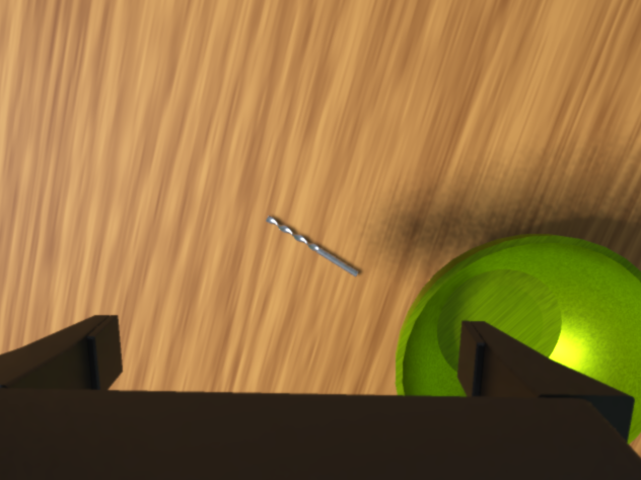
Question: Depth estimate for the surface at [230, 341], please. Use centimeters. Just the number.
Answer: 26.1

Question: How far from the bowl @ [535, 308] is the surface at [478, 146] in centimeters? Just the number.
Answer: 8.6

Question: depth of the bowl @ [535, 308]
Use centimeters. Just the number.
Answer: 25.2

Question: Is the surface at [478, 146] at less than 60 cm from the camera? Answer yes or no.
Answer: yes

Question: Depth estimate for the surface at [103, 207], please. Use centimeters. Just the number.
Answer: 24.4

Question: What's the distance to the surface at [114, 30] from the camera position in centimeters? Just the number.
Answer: 22.5

